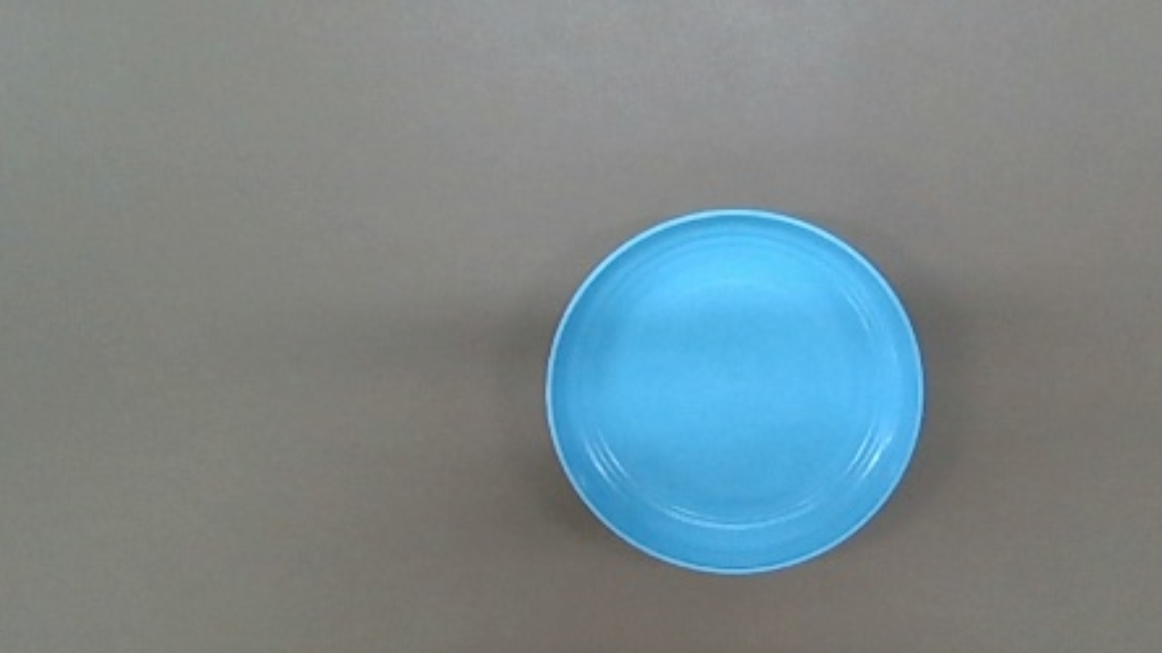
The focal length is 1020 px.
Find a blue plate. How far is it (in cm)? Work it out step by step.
Position in the image: (733, 360)
Opposite edges: (549, 392), (921, 392)
Span in pixels = 921 - 549 = 372 px
Actual span: about 19.6 cm
Distance from the camera = focal length * actual span / span in pixels = 1020 * 19.6 / 372 = 53.7 cm
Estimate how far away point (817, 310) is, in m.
0.54
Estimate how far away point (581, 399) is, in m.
0.54
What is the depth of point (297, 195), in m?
0.54
